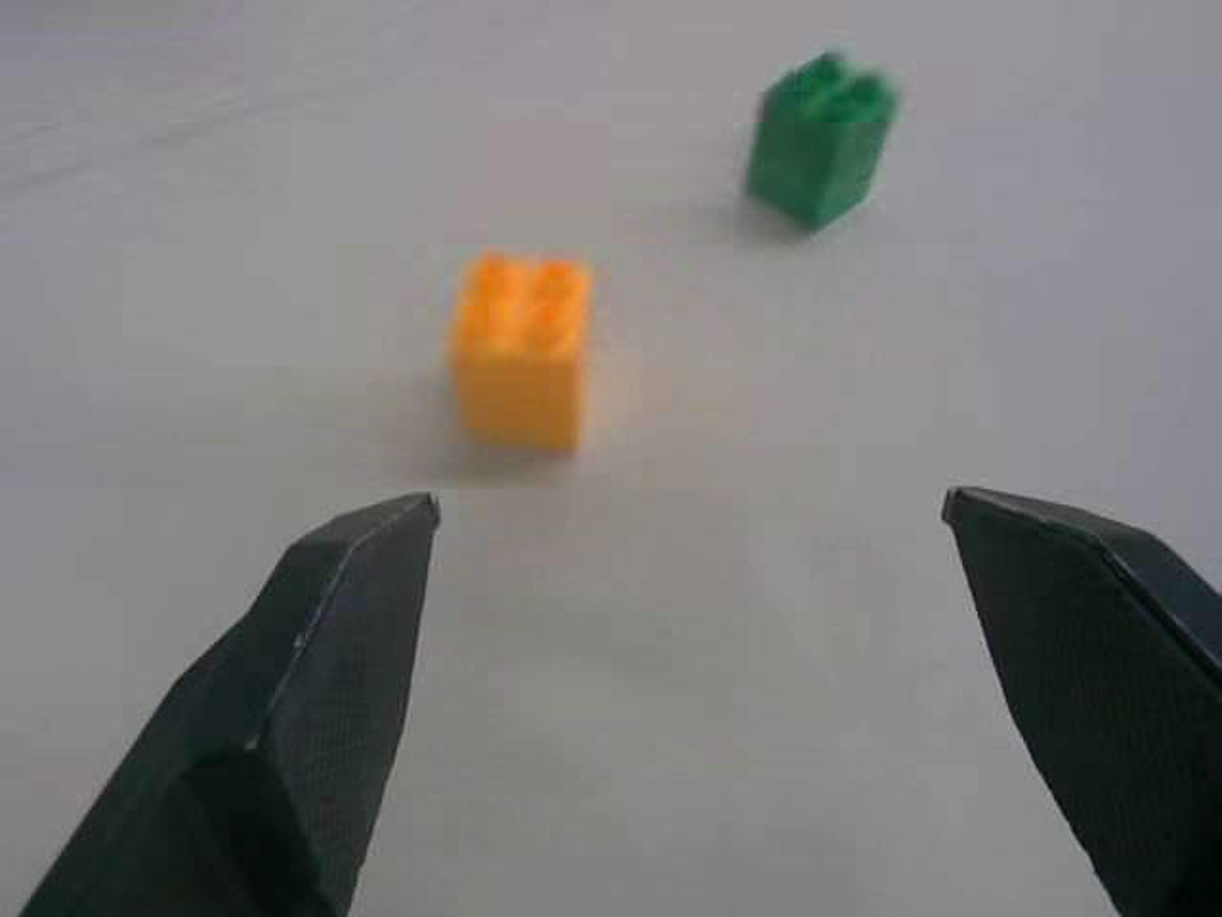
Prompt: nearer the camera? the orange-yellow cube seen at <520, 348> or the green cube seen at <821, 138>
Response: the orange-yellow cube

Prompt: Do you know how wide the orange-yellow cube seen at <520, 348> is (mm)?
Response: 29 mm

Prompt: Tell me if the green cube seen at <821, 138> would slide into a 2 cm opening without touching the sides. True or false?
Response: false

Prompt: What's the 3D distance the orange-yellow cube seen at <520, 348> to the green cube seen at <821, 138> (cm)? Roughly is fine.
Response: 11 cm

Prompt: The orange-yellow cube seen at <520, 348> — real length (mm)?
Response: 45 mm

